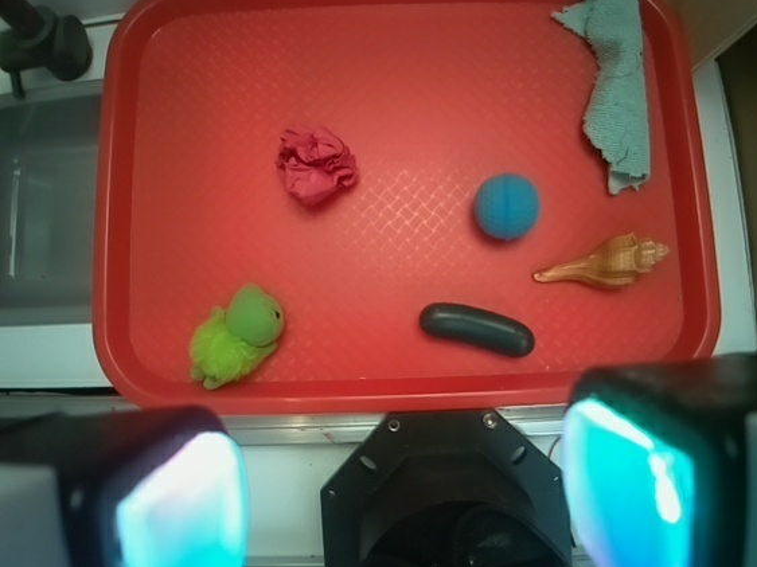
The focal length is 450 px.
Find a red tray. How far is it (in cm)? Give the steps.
Position in the image: (404, 4)
Edges: (98, 202), (704, 178)
Span in the image = √((704 − 98)² + (202 − 178)²) = 606 px
Actual span ≈ 40.8 cm
Distance = focal length × actual span / span in the image = 450 × 40.8 / 606 = 30.3 cm
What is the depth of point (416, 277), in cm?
29.6
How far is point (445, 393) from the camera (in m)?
0.27
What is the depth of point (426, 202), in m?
0.30
